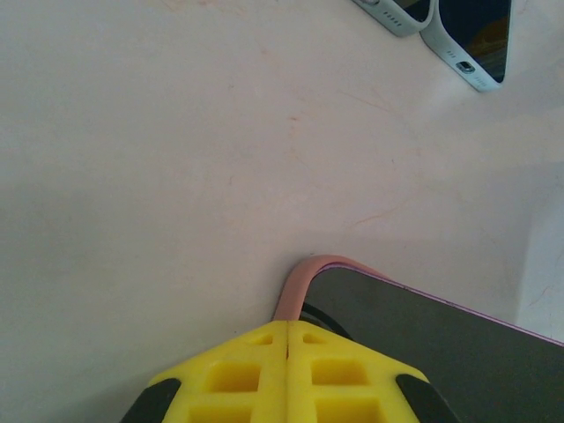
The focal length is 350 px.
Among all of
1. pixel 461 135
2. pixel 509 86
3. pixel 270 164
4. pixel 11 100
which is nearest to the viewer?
pixel 11 100

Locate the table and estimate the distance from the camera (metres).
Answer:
[176,159], 0.090 metres

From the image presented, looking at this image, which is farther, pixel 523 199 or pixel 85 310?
pixel 523 199

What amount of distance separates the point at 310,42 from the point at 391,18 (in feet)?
0.146

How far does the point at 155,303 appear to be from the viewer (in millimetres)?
85

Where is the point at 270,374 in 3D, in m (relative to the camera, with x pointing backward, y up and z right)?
(-0.065, -0.031, -0.002)

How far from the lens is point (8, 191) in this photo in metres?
0.070

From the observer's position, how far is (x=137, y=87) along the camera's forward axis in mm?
86

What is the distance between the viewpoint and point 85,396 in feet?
0.248

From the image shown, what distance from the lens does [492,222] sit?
0.195 metres

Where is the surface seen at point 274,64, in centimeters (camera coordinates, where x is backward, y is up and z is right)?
(-11.1, 4.7, -0.3)

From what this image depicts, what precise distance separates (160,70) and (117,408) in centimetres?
8.3

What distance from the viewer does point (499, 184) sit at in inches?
7.96

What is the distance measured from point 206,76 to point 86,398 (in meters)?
0.085

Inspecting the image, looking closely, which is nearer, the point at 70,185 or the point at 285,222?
the point at 70,185

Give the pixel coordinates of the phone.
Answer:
[441, 343]

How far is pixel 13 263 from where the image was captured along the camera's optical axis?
0.228ft

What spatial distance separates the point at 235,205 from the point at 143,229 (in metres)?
0.026

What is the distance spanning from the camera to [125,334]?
8.1 centimetres
